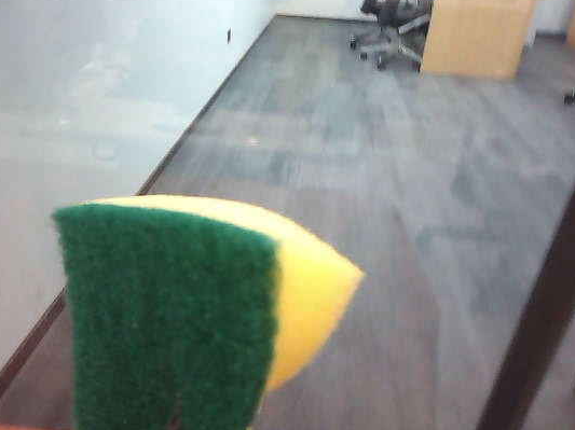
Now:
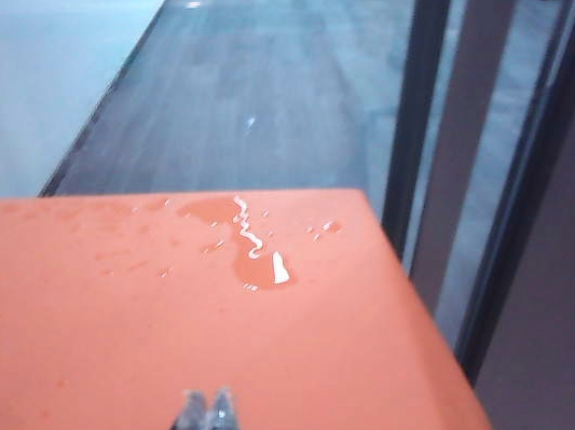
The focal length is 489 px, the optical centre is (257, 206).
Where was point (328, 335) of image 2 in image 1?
out of view
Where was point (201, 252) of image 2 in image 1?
out of view
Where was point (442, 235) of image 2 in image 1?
out of view
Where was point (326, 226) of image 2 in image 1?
out of view
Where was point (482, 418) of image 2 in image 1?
out of view
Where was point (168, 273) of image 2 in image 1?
out of view
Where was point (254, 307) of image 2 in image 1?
out of view
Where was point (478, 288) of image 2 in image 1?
out of view
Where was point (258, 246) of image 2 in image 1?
out of view
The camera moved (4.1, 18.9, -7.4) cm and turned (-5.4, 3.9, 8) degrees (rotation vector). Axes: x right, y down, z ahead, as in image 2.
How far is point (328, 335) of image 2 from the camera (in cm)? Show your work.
In image 1: out of view, so can't triangulate
Depth ~ 34.7 cm
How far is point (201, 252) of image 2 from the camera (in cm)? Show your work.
In image 1: out of view, so can't triangulate
Depth ~ 42.4 cm
